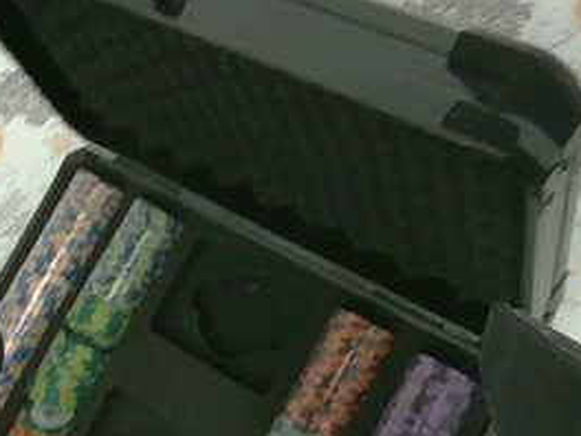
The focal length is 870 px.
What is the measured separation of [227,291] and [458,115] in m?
0.265

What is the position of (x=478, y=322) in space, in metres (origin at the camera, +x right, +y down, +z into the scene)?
(0.099, 0.055, 0.460)

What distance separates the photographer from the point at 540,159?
280 millimetres

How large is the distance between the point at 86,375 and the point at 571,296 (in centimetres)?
29.4

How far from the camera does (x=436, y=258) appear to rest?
0.433 m

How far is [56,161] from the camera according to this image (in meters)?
0.656

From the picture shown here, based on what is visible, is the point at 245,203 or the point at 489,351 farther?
the point at 245,203

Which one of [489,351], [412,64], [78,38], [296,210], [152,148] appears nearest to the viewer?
[489,351]

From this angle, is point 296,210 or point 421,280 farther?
point 296,210

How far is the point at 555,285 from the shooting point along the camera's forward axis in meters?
0.413

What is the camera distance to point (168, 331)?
1.727 feet

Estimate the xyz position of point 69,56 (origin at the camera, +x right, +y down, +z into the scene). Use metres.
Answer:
(-0.128, -0.094, 0.495)

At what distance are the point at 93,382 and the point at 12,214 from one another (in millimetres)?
190

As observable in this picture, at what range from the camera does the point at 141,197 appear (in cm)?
55.9

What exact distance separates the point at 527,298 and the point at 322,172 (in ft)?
0.394

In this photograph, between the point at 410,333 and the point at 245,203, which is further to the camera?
the point at 245,203

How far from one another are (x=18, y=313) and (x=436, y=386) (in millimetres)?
270

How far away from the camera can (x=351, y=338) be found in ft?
1.560

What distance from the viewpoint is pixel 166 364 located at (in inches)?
20.34

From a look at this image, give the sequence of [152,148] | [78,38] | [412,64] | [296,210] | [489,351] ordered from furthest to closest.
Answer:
[152,148] → [296,210] → [78,38] → [412,64] → [489,351]

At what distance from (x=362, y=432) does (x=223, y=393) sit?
0.086 meters

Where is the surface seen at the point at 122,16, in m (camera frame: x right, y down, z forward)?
(-0.076, -0.091, 0.388)

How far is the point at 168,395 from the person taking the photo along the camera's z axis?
0.510 m
